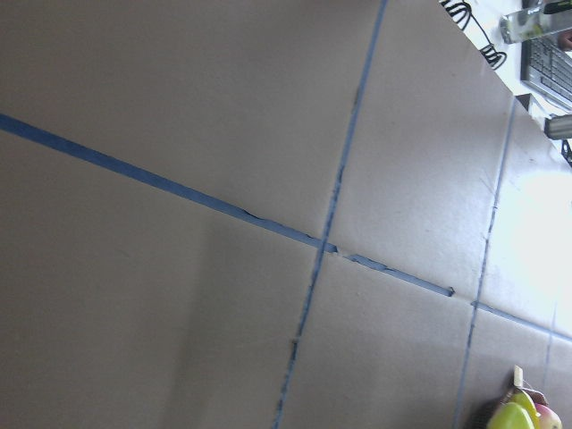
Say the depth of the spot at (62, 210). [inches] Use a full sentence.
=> From where the picture was taken, the spot at (62, 210) is about 11.9 in away.
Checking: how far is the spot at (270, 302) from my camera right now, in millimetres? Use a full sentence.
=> The camera sees the spot at (270, 302) at a depth of 434 mm.
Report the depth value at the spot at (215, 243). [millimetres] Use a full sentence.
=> The z-distance from the camera to the spot at (215, 243) is 389 mm.
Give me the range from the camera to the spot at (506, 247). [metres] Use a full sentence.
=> Measured from the camera, the spot at (506, 247) is 0.732 m away.
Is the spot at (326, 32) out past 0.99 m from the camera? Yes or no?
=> No
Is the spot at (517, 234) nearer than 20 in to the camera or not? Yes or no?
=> No
